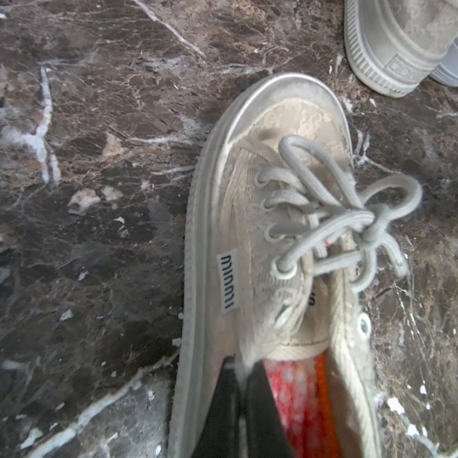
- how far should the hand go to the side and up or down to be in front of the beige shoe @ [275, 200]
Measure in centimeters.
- Right 1.6 centimeters, up 4.6 centimeters.
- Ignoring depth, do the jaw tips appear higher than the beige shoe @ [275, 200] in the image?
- No.
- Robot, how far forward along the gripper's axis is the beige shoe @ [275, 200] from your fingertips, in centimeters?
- 3.6 centimeters.
